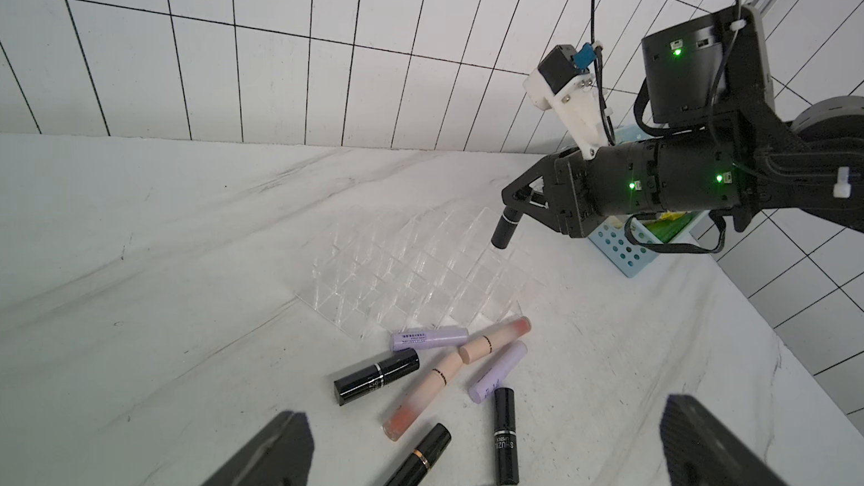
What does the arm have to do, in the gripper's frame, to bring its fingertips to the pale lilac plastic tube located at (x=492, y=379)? Right: 0.028 m, down: 0.222 m and forward: 0.202 m.
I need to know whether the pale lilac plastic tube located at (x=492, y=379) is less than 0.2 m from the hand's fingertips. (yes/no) No.
